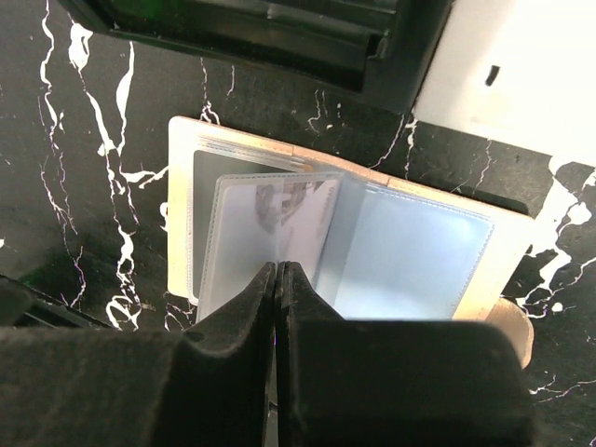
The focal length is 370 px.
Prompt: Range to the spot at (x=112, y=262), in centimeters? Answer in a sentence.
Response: In camera coordinates, the spot at (x=112, y=262) has a depth of 23.1 cm.

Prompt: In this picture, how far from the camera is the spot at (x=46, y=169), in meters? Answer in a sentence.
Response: Seen from the camera, the spot at (x=46, y=169) lies at a depth of 0.213 m.

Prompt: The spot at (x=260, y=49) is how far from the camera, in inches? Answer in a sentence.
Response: The range from the camera to the spot at (x=260, y=49) is 4.4 in.

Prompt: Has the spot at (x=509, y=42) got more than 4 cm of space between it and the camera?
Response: yes

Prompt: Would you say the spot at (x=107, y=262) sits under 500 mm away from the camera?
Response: yes

